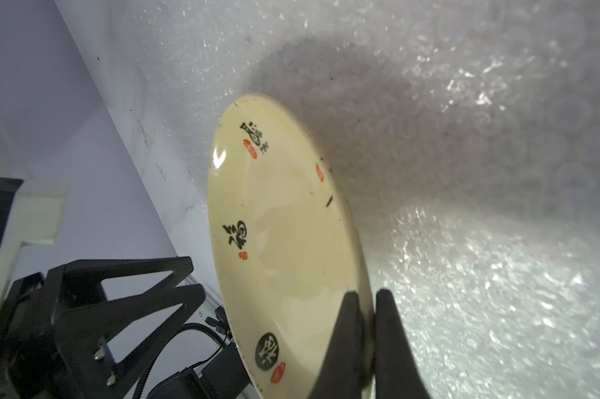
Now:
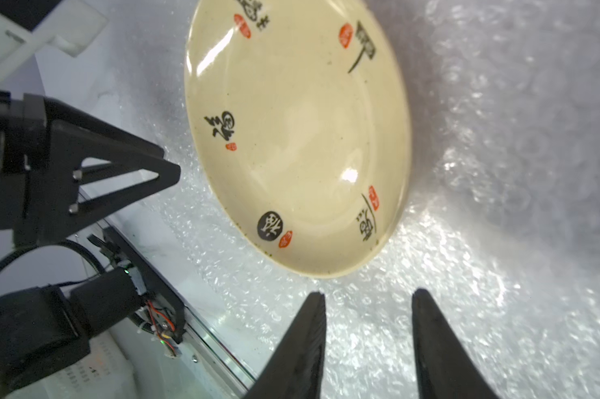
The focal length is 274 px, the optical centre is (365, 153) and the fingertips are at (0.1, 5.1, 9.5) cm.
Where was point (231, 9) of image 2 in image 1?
[241, 135]
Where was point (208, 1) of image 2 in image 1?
[222, 130]
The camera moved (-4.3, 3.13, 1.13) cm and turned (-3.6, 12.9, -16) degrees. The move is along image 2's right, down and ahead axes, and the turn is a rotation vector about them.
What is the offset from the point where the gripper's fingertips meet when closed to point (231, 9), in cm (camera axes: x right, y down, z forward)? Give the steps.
Same point in image 1: (241, 135)
Lens distortion: small, but non-square pixels can throw off triangulation
Estimated depth ≈ 14.1 cm
Right of the camera ≈ -6.9 cm
Down from the camera ≈ -6.9 cm
Offset = (right, down, depth) - fingertips = (-6.9, -6.9, 14.1) - (0.1, 5.1, 9.5) = (-7.0, -12.0, 4.6) cm
Between the fingers? no
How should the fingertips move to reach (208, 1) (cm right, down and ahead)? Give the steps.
Same point in image 1: (222, 130)
Lens distortion: small, but non-square pixels can throw off triangulation
Estimated depth ≈ 14.4 cm
Right of the camera ≈ -8.3 cm
Down from the camera ≈ -7.5 cm
Offset = (right, down, depth) - fingertips = (-8.3, -7.5, 14.4) - (0.1, 5.1, 9.5) = (-8.4, -12.6, 4.9) cm
Between the fingers? no
